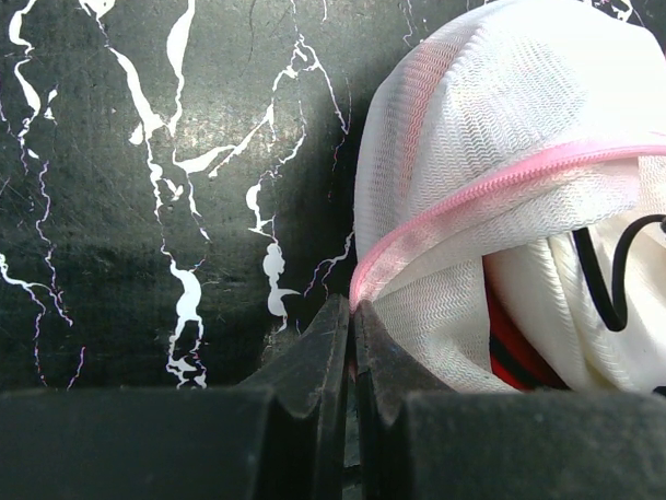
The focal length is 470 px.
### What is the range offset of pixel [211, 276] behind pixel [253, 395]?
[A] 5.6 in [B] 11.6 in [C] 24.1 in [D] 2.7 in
[A] 5.6 in

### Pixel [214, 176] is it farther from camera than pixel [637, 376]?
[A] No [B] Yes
[B] Yes

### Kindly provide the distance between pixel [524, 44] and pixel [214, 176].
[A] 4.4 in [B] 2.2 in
[A] 4.4 in

